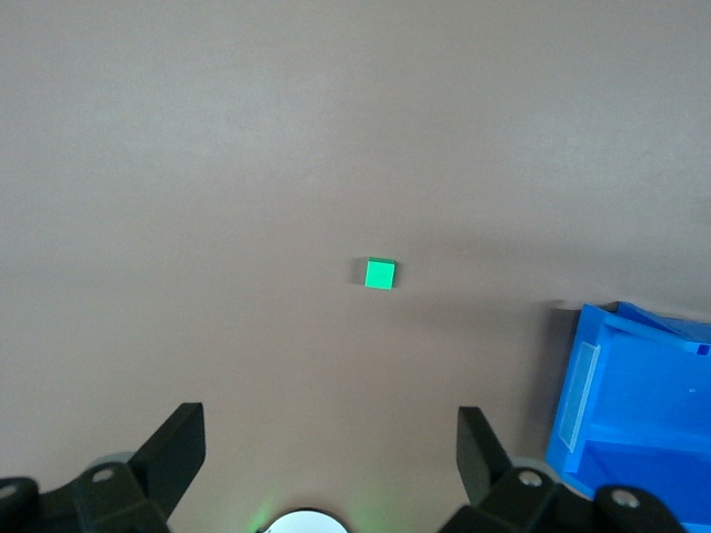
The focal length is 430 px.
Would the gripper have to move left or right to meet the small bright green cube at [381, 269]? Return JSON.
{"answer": "right"}
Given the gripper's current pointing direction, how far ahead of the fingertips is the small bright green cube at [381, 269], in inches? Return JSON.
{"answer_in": 16.1}
